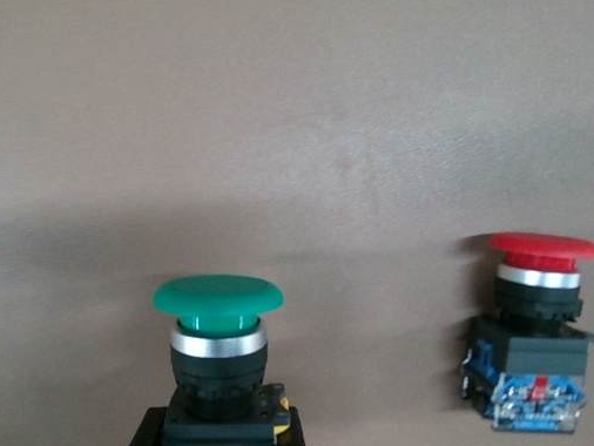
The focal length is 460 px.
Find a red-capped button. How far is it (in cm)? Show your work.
Location: (532, 251)
Endpoints: (544, 270), (547, 235)
Size in the image = sqrt((547 - 544)**2 + (270 - 235)**2) = 35 px
Physical size ~ 1.4 cm
Depth = focal length * physical size / size in the image = 460 * 1.4 / 35 = 18.4 cm
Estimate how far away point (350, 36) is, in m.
0.18
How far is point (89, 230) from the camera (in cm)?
19.0
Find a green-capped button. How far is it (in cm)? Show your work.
Location: (218, 305)
Endpoints: (155, 306), (278, 306)
Size in the image = 278 - 155 = 123 px
Physical size ~ 3.5 cm
Depth = focal length * physical size / size in the image = 460 * 3.5 / 123 = 13.1 cm
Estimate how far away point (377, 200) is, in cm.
19.2
